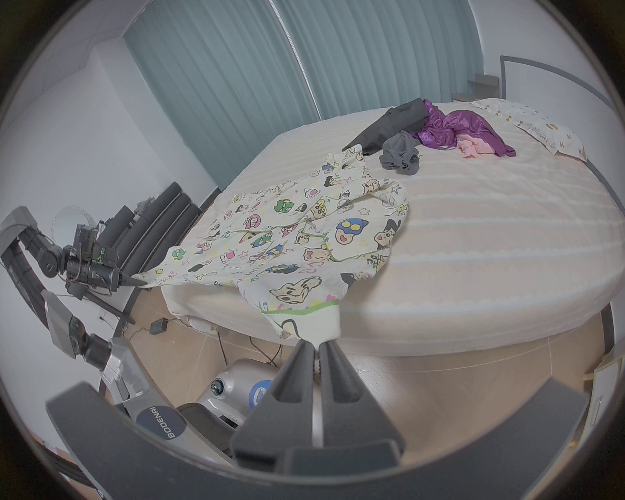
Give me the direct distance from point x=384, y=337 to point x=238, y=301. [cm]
26.9cm
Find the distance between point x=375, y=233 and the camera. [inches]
9.7in
